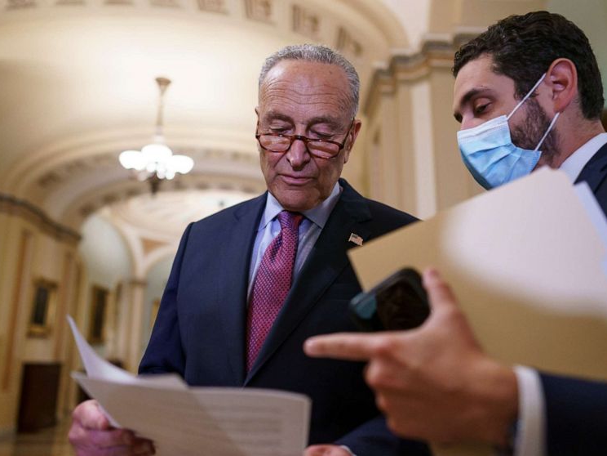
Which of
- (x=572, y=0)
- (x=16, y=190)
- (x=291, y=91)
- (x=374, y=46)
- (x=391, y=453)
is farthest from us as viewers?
(x=16, y=190)

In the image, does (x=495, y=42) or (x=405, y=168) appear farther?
(x=405, y=168)

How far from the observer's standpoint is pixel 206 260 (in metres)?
1.49

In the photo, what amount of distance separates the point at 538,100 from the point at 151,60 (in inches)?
266

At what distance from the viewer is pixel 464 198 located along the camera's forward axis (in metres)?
4.26

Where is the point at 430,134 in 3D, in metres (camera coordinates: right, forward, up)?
(1.06, 4.60, 0.78)

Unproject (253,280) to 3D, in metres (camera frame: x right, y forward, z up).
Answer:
(-0.13, 1.42, -0.14)

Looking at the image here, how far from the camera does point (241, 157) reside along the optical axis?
1007cm

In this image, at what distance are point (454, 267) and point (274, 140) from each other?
848mm

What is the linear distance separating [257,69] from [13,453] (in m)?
6.25

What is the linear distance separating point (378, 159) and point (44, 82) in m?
4.98

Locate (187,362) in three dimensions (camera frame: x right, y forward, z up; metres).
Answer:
(-0.29, 1.38, -0.34)

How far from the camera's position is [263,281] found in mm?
1377

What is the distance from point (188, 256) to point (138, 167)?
6.91 metres

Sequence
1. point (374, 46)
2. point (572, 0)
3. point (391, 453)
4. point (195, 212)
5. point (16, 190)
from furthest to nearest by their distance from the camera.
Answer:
1. point (195, 212)
2. point (16, 190)
3. point (374, 46)
4. point (572, 0)
5. point (391, 453)

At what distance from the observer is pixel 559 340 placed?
27.4 inches

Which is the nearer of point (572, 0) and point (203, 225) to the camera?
point (203, 225)

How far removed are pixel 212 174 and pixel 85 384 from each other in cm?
1024

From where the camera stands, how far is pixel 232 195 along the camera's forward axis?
14.1 meters

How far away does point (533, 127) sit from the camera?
1.24 metres

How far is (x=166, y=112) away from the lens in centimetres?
866

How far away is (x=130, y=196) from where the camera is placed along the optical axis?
464 inches

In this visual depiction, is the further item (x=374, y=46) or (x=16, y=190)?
(x=16, y=190)
